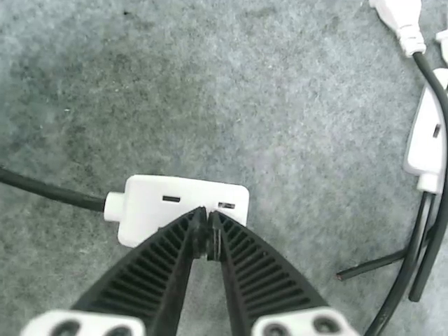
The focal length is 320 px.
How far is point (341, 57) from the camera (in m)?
0.16
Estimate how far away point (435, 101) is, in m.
0.15
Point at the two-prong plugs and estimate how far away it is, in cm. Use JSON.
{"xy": [397, 16], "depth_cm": 15.8}
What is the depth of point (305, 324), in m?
0.07
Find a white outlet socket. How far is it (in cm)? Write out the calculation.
Location: (151, 206)
Edges: (103, 217), (247, 189)
Span in the image = √((247 − 103)² + (217 − 189)²) = 147 px
Real span ≈ 6.2 cm
Distance = focal length × real span ÷ span in the image = 320 × 6.2 ÷ 147 = 13.5 cm
